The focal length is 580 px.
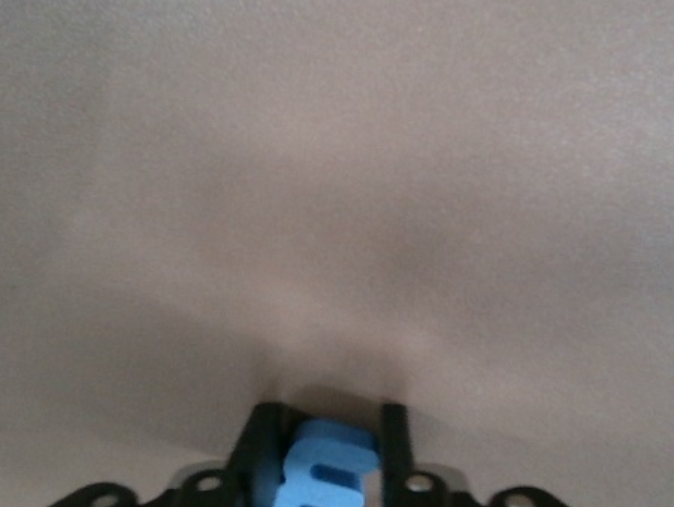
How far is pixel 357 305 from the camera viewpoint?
0.481ft

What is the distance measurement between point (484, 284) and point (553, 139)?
3.9 cm

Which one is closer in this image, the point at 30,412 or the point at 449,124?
the point at 449,124

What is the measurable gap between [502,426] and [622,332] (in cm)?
4.0

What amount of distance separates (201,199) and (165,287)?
2.5 centimetres

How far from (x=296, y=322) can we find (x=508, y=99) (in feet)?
0.245

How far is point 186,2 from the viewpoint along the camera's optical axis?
128 millimetres

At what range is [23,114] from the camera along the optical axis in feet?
0.450

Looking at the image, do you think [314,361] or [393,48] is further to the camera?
[314,361]

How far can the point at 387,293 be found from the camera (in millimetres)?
145

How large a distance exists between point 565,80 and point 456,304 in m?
0.059

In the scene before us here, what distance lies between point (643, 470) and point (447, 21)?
130mm

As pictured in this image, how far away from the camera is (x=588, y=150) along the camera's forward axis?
0.433ft

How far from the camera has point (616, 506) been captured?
0.160 meters

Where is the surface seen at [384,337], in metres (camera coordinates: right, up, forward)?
(0.012, -0.021, 0.149)

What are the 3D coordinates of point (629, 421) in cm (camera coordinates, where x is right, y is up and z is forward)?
(7.9, -4.5, 15.2)

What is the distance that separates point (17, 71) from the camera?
13.4cm

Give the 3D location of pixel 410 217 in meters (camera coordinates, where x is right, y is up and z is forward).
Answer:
(0.018, 0.009, 0.139)

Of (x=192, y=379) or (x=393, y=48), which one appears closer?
(x=393, y=48)

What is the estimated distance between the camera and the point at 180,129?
0.136 meters

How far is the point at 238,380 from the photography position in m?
0.155
